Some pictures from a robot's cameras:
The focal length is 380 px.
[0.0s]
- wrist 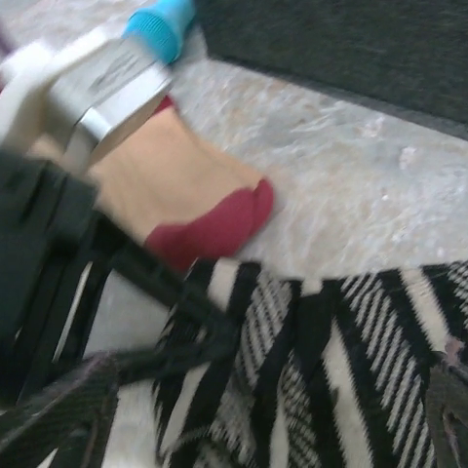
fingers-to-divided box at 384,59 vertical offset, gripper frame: Up 2.6 inches.
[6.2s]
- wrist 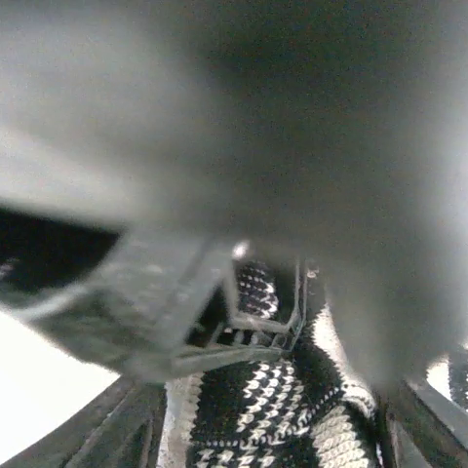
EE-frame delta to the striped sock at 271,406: Right 0.0 inches, down 0.4 inches, back 0.0 inches.
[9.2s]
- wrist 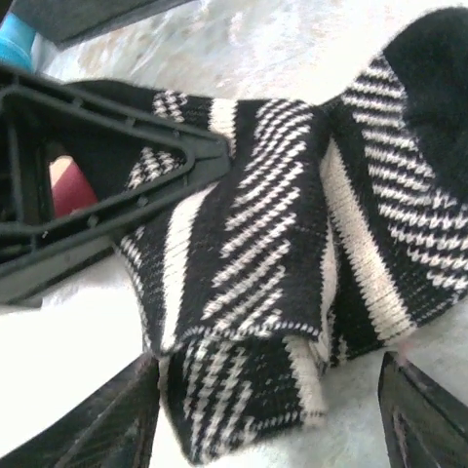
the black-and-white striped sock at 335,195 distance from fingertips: 2.2 inches.
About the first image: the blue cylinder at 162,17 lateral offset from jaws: Left 3.6 inches.
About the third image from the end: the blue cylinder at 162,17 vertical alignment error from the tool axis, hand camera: Up 3.9 inches.
